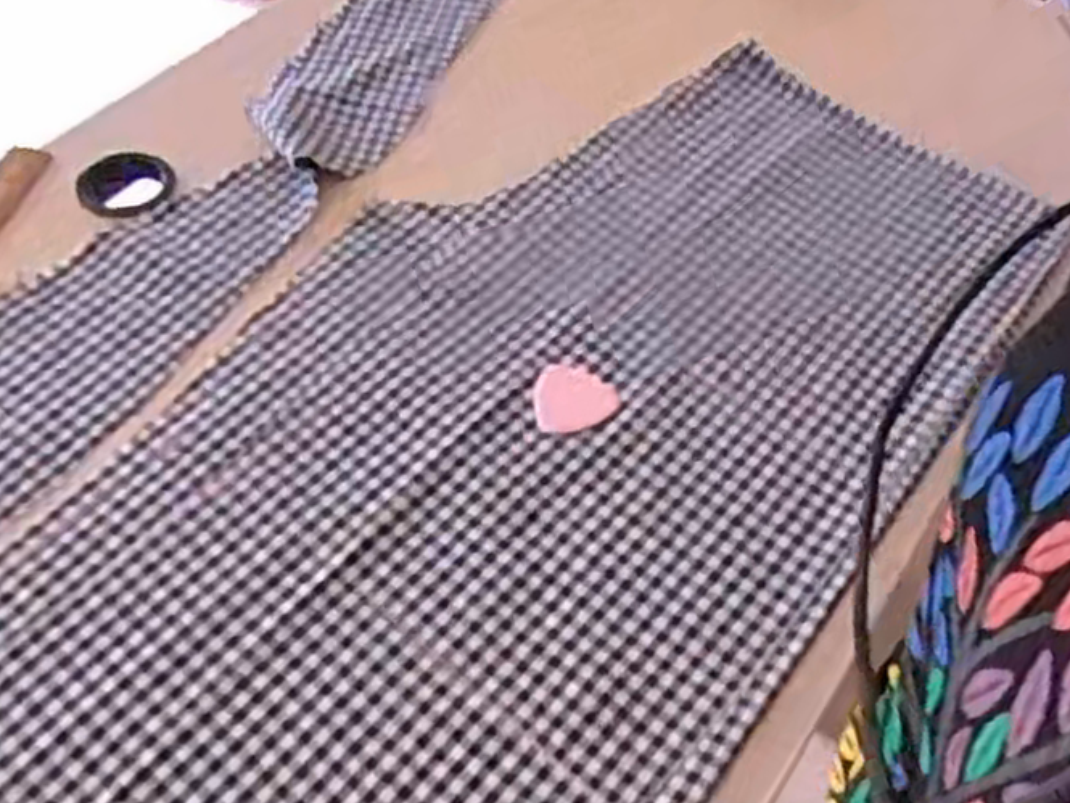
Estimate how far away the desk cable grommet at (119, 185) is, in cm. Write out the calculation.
Edges: (75, 193), (176, 176)
Physical span ≈ 6.3 cm
Span in pixels = √((176 - 75)² + (193 - 176)²) = 102 px
Focal length ≈ 1170 px
Distance from the camera = focal length · physical span / span in pixels = 1170 · 6.3 / 102 = 72.3 cm
